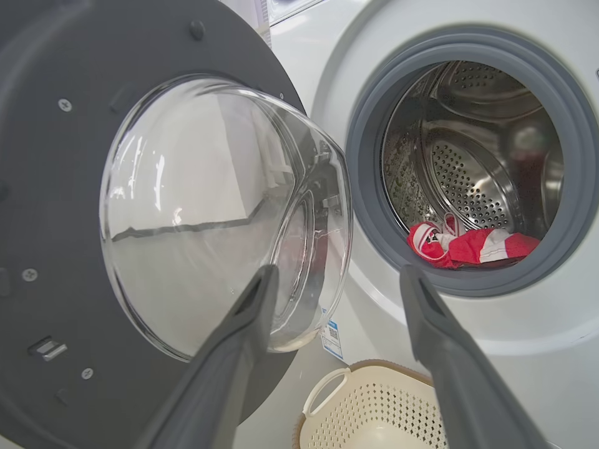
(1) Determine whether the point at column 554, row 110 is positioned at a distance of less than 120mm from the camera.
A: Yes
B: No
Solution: B: No
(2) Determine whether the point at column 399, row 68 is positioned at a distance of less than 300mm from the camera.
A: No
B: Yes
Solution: A: No
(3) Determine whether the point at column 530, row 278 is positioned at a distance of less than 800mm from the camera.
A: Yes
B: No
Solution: A: Yes
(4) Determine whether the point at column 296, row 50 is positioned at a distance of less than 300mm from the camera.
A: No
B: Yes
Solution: A: No
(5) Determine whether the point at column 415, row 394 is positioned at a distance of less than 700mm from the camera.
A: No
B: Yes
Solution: B: Yes
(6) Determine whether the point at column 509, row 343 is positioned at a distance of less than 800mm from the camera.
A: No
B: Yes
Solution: B: Yes
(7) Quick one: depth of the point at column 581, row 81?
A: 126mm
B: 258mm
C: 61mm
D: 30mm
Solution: B: 258mm
